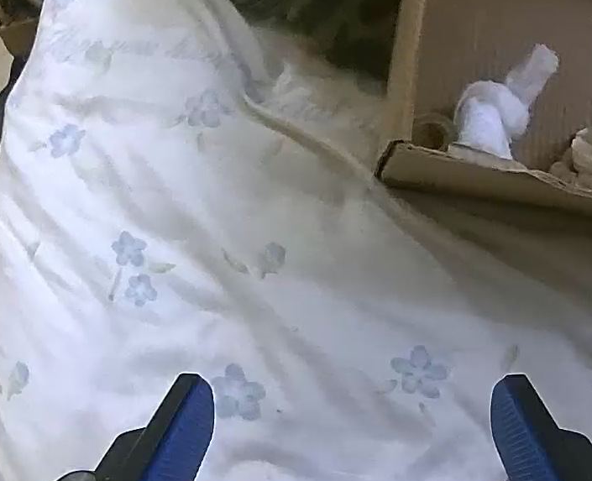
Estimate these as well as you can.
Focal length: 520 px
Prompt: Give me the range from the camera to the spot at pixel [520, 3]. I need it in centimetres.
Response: 23.0 cm

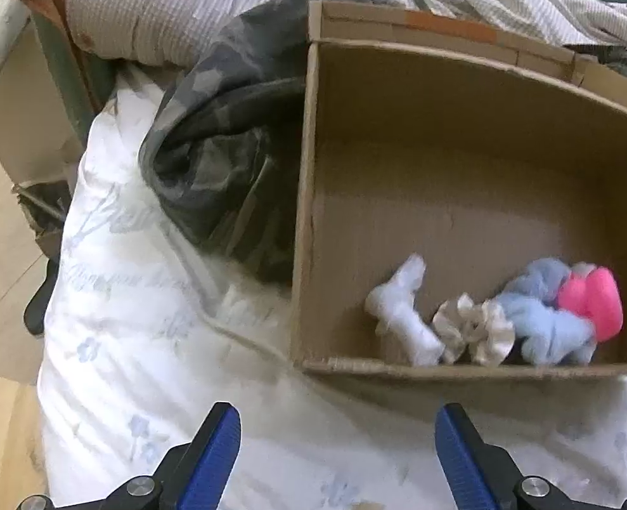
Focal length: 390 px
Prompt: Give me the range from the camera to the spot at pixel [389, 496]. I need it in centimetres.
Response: 19.6 cm

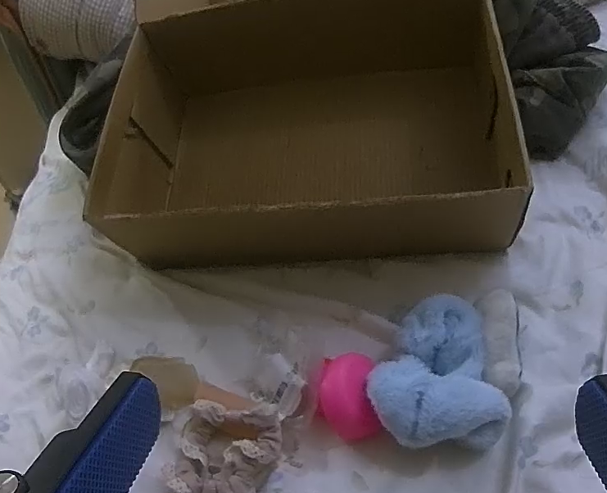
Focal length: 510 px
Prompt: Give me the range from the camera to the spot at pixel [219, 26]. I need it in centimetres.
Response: 38.1 cm

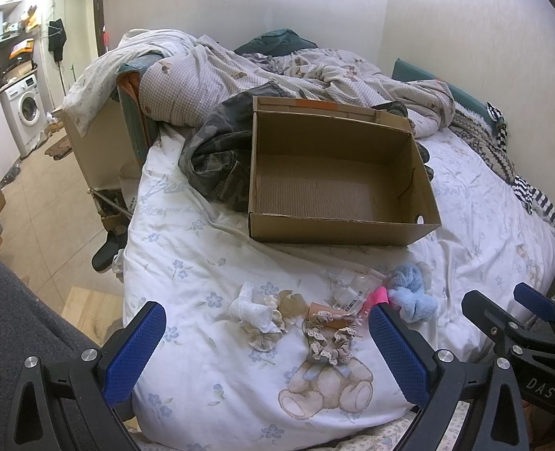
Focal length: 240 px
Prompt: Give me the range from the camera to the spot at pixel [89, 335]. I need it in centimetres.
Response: 47.9 cm

